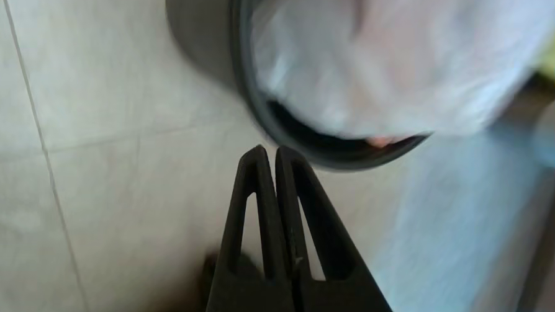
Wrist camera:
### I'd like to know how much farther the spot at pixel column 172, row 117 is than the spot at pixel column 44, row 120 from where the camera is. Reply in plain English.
From the viewpoint, the spot at pixel column 172, row 117 is farther than the spot at pixel column 44, row 120 by approximately 78 mm.

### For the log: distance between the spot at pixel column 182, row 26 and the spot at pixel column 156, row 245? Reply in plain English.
The real-world distance between the spot at pixel column 182, row 26 and the spot at pixel column 156, row 245 is approximately 318 mm.

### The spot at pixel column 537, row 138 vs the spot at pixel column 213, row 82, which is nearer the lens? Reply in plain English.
Between the spot at pixel column 537, row 138 and the spot at pixel column 213, row 82, the one more in the foreground is the spot at pixel column 213, row 82.

